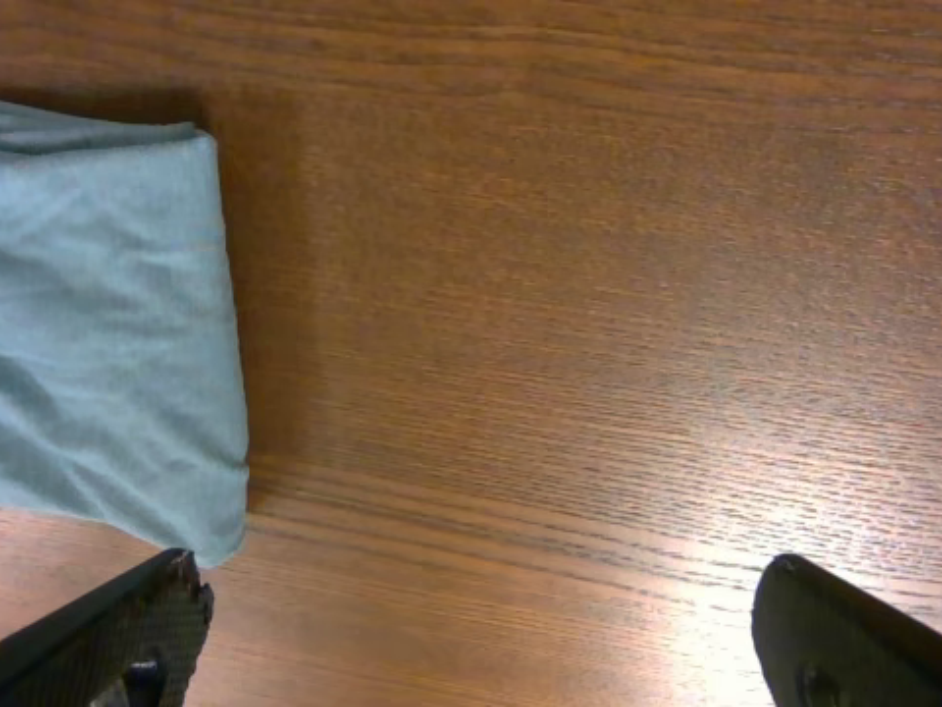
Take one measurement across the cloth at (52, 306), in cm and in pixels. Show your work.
Physical size ≈ 13.9 cm
Edge pixels: (52, 114), (52, 511)
Apparent size = 511 − 114 = 397 px
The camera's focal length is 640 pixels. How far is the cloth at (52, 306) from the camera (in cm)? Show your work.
Distance from the camera = focal length × physical size ÷ apparent size = 640 × 13.9 ÷ 397 = 22.4 cm
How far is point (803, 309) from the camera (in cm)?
19.1
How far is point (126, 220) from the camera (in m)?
0.193
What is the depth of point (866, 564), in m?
0.220
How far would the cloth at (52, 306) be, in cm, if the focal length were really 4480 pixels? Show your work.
Distance from the camera = focal length × physical size ÷ apparent size = 4480 × 13.9 ÷ 397 = 156.9 cm
